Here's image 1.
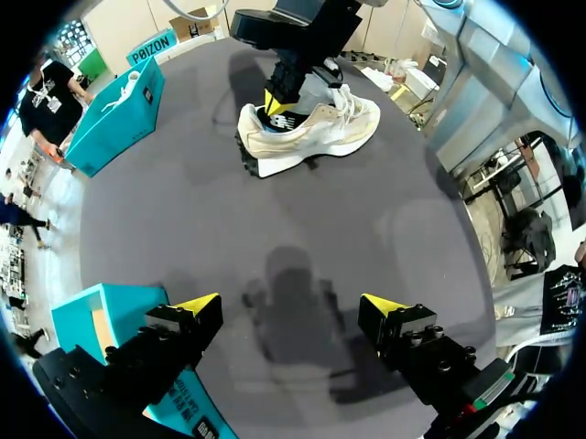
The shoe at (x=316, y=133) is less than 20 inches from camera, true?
yes
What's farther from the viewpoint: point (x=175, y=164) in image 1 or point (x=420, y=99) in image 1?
point (x=420, y=99) in image 1
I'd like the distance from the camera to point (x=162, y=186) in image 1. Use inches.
12.9 inches
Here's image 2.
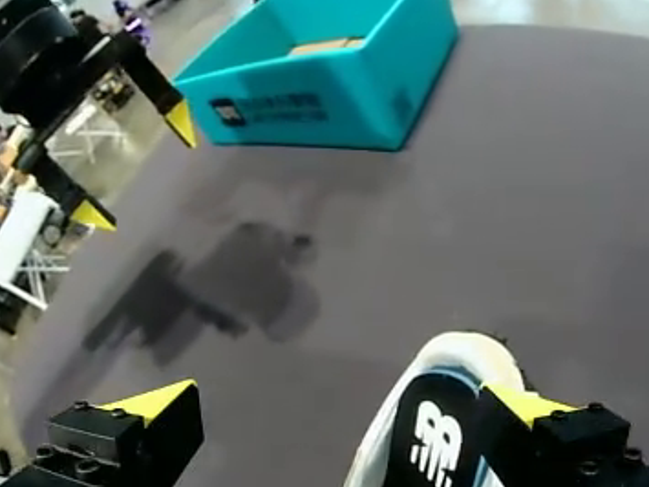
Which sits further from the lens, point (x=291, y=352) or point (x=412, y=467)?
point (x=291, y=352)
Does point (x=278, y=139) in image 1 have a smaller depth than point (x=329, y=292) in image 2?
yes
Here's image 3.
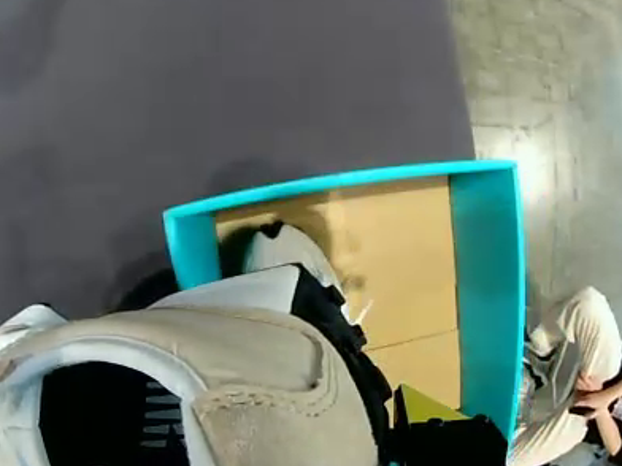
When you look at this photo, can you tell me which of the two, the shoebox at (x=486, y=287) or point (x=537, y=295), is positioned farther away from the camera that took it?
point (x=537, y=295)
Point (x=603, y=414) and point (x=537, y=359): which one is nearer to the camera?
point (x=603, y=414)
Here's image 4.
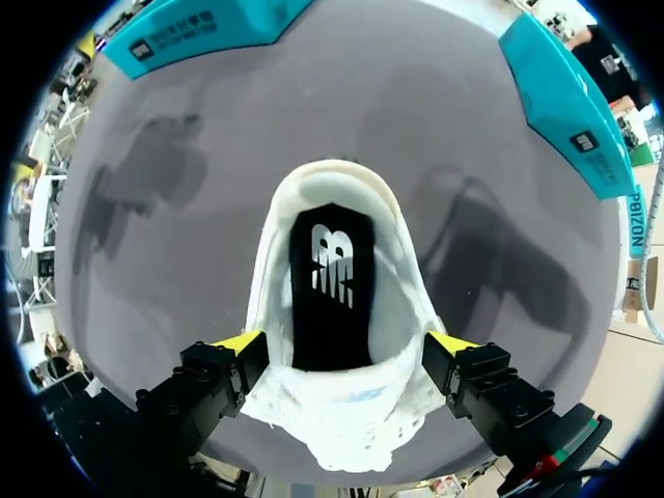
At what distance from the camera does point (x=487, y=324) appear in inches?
8.2 inches
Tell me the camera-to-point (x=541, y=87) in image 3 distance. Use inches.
46.3 inches
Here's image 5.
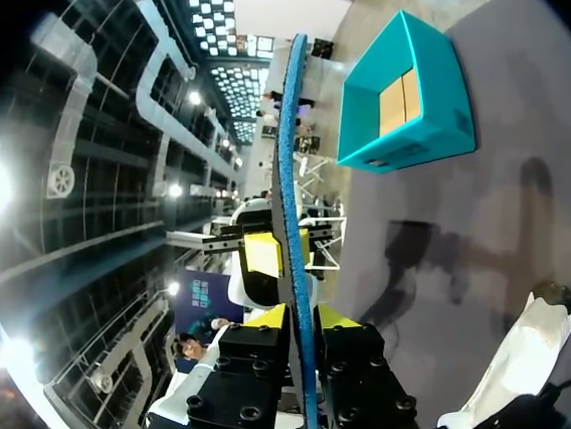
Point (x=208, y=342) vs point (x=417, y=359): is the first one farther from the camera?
yes
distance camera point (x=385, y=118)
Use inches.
22.0 inches
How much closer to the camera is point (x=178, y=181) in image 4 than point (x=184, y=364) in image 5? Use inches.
48.1 inches
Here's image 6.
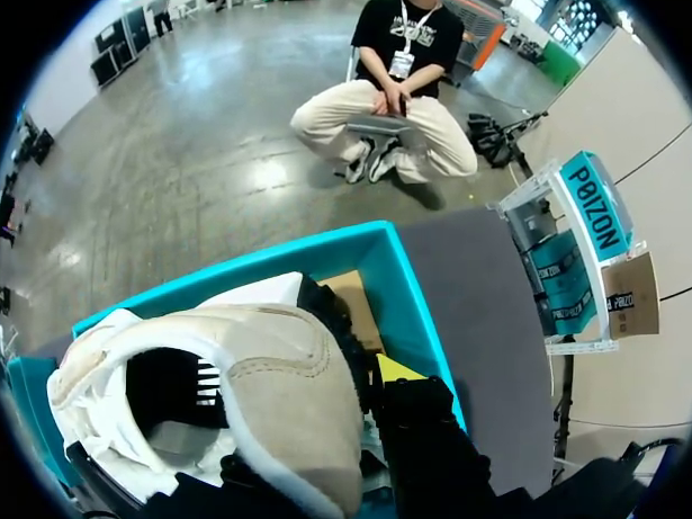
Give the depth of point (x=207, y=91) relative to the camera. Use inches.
58.1 inches
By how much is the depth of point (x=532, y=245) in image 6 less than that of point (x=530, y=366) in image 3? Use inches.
9.7 inches
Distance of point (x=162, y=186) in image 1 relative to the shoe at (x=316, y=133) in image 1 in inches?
12.4 inches
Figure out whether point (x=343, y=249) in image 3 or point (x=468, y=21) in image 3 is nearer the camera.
point (x=343, y=249) in image 3
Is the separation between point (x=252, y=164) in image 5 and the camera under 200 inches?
no
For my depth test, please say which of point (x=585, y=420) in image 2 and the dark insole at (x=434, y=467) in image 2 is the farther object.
the dark insole at (x=434, y=467) in image 2
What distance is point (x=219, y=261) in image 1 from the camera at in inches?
11.3 inches
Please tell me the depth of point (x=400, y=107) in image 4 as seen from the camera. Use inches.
7.8 inches
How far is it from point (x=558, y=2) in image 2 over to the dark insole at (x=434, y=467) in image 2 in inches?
116.6 inches
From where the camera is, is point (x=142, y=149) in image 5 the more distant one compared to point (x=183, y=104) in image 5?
no
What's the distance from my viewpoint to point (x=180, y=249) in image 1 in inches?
11.5 inches
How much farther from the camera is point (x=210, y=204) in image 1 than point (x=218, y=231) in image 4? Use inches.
5.1 inches
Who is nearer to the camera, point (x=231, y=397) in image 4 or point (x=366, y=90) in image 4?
point (x=231, y=397) in image 4
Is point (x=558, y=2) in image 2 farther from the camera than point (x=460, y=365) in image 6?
yes
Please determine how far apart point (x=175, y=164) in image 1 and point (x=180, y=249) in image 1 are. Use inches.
7.4 inches
